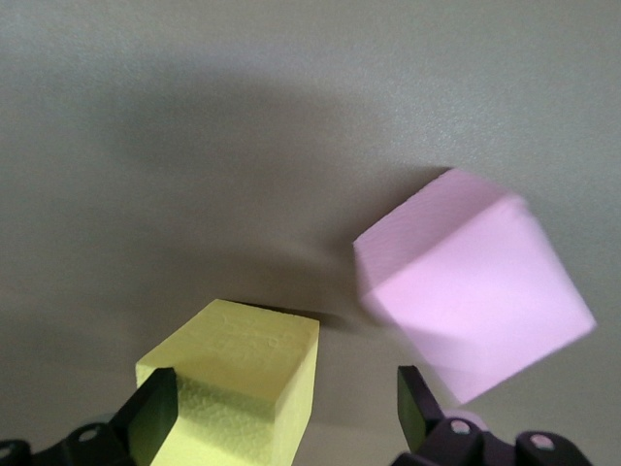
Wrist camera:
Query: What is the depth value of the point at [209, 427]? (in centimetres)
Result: I'd estimate 14.5 cm.
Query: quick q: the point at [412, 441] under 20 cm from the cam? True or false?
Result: true
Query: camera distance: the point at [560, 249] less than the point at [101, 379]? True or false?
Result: true
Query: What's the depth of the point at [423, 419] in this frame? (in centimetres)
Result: 11.5 cm.
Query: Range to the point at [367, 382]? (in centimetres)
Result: 21.3 cm.
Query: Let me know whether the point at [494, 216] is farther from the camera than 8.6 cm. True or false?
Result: true
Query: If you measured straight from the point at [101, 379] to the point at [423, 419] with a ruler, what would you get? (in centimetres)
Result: Looks like 19.3 cm.
